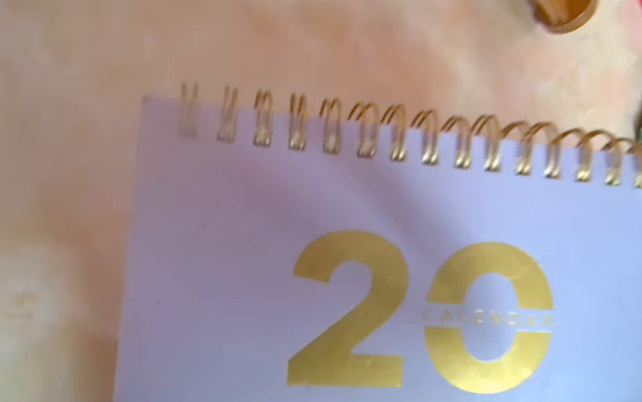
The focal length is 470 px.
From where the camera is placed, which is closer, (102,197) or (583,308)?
(583,308)

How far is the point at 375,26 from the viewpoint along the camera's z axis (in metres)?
0.232

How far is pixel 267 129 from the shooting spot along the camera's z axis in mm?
103

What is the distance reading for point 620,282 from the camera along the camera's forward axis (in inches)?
4.62

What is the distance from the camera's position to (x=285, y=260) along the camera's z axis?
0.353 ft

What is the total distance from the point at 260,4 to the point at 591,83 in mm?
363

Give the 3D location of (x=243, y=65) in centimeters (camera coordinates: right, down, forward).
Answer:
(-3.1, -5.1, 18.4)

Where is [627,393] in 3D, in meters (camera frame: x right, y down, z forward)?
(0.077, 0.045, 0.120)

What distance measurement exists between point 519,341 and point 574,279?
2.0 cm

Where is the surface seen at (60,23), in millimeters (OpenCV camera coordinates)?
(-81, -52, 143)

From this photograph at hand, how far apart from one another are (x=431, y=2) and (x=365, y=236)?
19.8 cm

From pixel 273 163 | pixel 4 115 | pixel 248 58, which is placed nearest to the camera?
pixel 273 163

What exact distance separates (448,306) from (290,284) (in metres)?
0.039

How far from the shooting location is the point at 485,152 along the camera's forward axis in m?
0.110

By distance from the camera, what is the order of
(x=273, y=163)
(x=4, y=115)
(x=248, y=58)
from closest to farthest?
1. (x=273, y=163)
2. (x=4, y=115)
3. (x=248, y=58)

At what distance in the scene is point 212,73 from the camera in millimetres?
176

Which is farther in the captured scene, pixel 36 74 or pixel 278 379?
pixel 36 74

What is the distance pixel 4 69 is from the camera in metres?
0.135

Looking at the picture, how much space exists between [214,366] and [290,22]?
0.458ft

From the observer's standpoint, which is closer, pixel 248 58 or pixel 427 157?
pixel 427 157

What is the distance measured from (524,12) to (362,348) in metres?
0.308

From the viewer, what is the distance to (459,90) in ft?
0.929

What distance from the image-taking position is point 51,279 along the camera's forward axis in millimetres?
146
